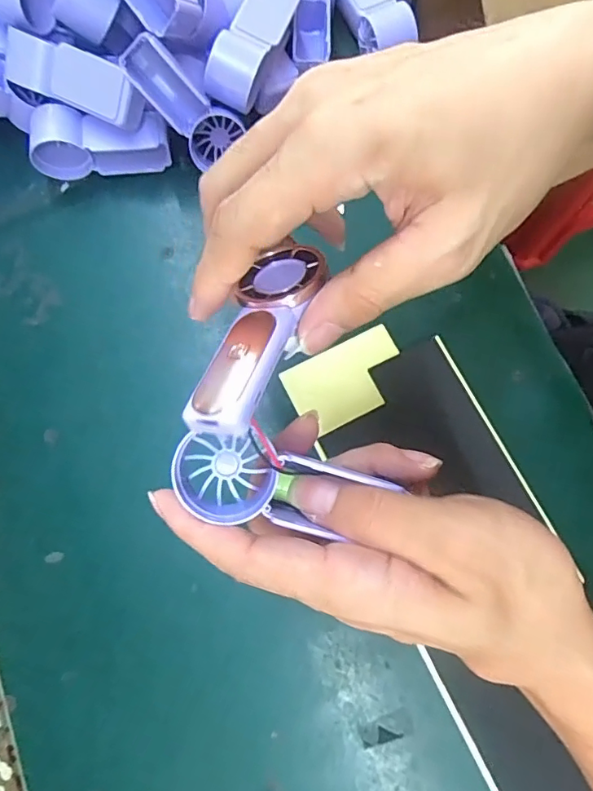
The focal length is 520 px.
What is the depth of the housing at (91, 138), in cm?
36.3
